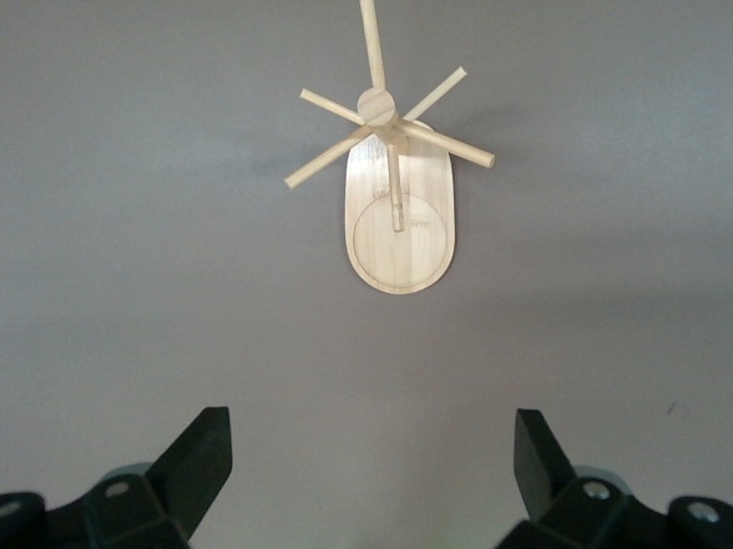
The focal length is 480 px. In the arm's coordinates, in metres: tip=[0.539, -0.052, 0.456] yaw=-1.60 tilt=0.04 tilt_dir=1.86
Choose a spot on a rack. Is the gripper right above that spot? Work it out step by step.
Rack: at (397, 188)
Going straight down, the gripper lands at: (410, 268)
Gap right in the picture: about -0.006 m
Gap up in the picture: about 0.095 m
Picture right, in the arm's axes = (cos(yaw), sin(yaw)) = (cos(-1.60), sin(-1.60)) = (-0.029, -1.000)
Picture up, in the arm's axes = (-sin(yaw), cos(yaw)) = (1.000, -0.029)
Move = gap right * picture right + gap up * picture up = -0.006 * (-0.029, -1.000) + 0.095 * (1.000, -0.029) = (0.095, 0.003) m
New position = tip + move = (0.539, -0.052) + (0.095, 0.003) = (0.634, -0.049) m
Length of the move = sqrt(0.095^2 + 0.003^2) = 0.095 m
Lined up (within 0.02 m)? 0.095 >= 0.02, so no
